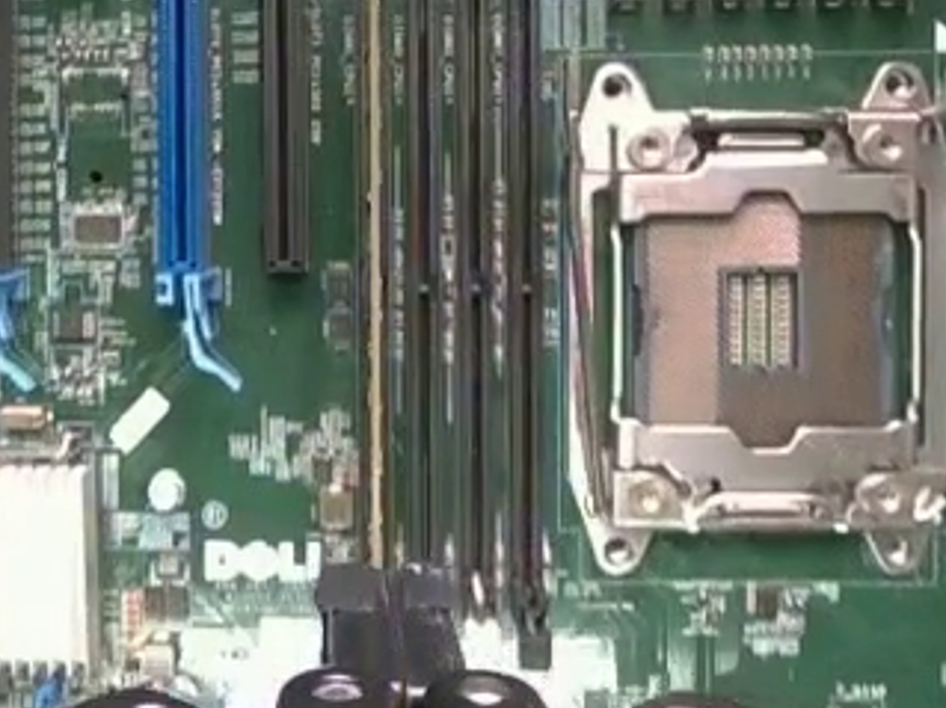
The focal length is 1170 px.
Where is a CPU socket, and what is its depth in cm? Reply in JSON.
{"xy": [763, 271], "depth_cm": 23.1}
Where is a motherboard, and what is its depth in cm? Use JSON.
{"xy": [413, 39], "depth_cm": 23.6}
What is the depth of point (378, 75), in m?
0.237
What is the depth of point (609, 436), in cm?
23.4
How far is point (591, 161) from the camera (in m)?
0.234
